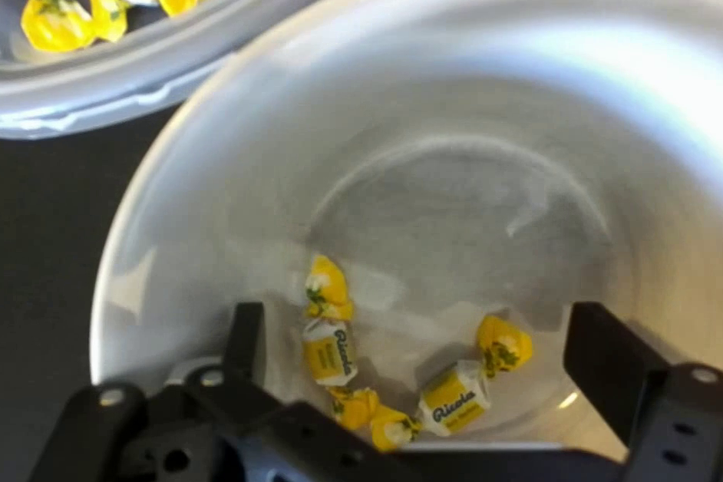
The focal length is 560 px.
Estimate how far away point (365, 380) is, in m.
0.189
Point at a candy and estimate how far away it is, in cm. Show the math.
Location: (455, 401)
Edge pixels: (422, 424), (485, 375)
Size in pixels = √((485 - 422)² + (424 - 375)²) = 80 px
True size ≈ 2.5 cm
Distance = focal length × true size / size in pixels = 560 × 2.5 / 80 = 17.5 cm
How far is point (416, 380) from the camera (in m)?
0.188
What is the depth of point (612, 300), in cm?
16.9
